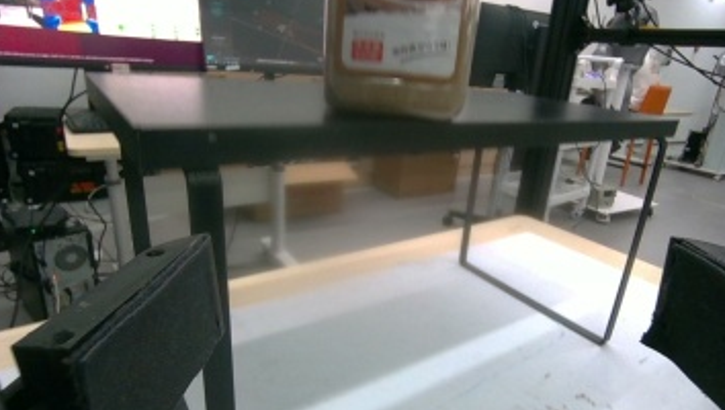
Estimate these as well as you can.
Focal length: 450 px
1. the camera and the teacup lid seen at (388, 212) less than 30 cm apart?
I don't see the teacup lid anywhere in the frame.
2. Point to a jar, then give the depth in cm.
(402, 37), 19 cm
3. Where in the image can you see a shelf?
(365, 121)
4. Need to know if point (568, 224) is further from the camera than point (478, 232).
yes
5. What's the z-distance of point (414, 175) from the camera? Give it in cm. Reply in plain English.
It's 300 cm away.
